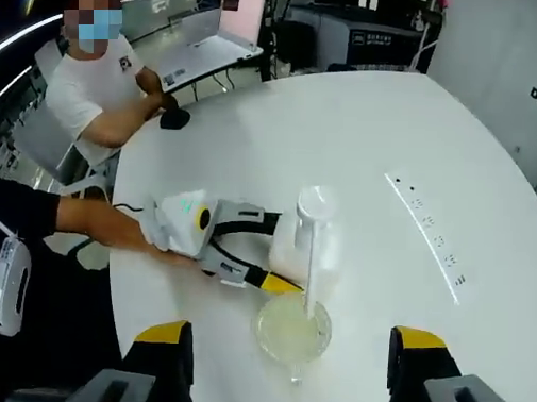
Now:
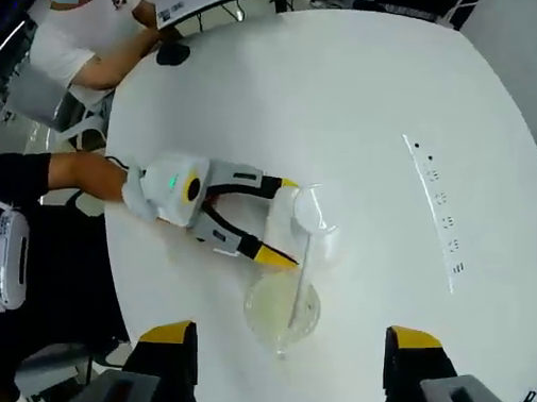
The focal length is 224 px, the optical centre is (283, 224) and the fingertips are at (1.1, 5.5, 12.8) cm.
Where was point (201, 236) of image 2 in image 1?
[209, 269]
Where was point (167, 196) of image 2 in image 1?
[181, 221]
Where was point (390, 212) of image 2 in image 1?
[384, 239]
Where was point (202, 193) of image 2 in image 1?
[211, 227]
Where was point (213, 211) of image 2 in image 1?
[219, 247]
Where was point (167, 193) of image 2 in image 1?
[181, 217]
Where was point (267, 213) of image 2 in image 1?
[268, 250]
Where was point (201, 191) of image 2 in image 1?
[210, 225]
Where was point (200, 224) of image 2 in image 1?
[208, 257]
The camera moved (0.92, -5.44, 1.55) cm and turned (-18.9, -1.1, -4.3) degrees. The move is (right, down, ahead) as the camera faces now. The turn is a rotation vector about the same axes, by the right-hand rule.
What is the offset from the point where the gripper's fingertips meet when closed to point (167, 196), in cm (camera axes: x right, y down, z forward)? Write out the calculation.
Same point in image 1: (181, 221)
Lens distortion: noticeable, but triangulation still works here
Corrected for the turn = (181, 221) rotated by (18.9, 1.1, 4.3) degrees = (183, 136)
Shift in y = 136 − 196 = -60 px
Pixels from centre = 136 − 224 = -88 px
Depth = (focal length × move down − pixels from centre × move ahead) / shift = (224 × (-5.44) − (-88) × 1.55) / (-60) = (-1218.56 − (-136.4)) / (-60) = -1082.16 / (-60) = 18.0 cm
Right of the camera ≈ -10.3 cm
Down from the camera ≈ -2.5 cm
Offset = (right, down, depth) − fingertips = (-10.3, -2.5, 18.0) − (1.1, 5.5, 12.8) = (-11.4, -8.0, 5.2) cm
Between the fingers? no
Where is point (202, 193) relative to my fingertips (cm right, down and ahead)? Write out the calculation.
Same point in image 1: (211, 227)
Lens distortion: small
Corrected for the turn = (211, 227) rotated by (18.9, 1.1, 4.3) degrees = (215, 145)
Shift in y = 145 − 193 = -48 px
Pixels from centre = 145 − 224 = -79 px
Depth = (focal length × move down − pixels from centre × move ahead) / shift = (224 × (-5.44) − (-79) × 1.55) / (-48) = (-1218.56 − (-122.45)) / (-48) = -1096.11 / (-48) = 22.8 cm
Right of the camera ≈ -8.7 cm
Down from the camera ≈ -3.4 cm
Offset = (right, down, depth) − fingertips = (-8.7, -3.4, 22.8) − (1.1, 5.5, 12.8) = (-9.8, -8.9, 10.0) cm
Between the fingers? no
